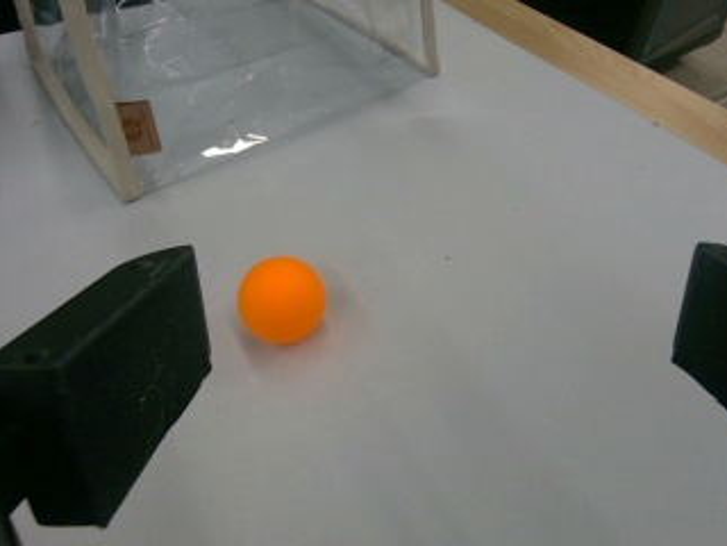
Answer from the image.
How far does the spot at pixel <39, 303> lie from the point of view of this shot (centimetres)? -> 26.5
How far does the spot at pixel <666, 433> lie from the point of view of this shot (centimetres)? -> 20.2
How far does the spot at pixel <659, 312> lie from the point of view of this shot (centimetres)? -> 24.0
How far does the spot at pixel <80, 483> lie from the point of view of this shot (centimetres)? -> 6.3
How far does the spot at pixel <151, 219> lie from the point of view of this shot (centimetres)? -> 30.1
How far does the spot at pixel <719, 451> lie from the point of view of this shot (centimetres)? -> 19.5
